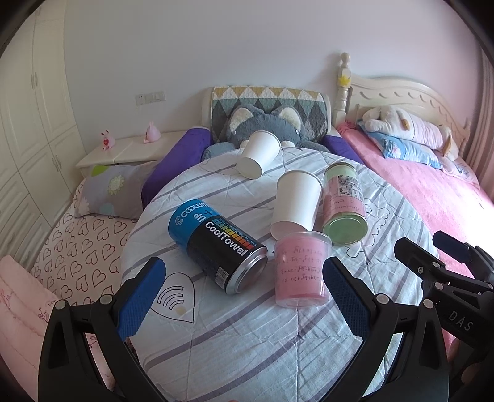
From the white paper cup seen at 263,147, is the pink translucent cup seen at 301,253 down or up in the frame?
down

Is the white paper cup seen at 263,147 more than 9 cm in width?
no

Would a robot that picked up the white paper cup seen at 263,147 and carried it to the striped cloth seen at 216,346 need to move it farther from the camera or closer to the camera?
closer

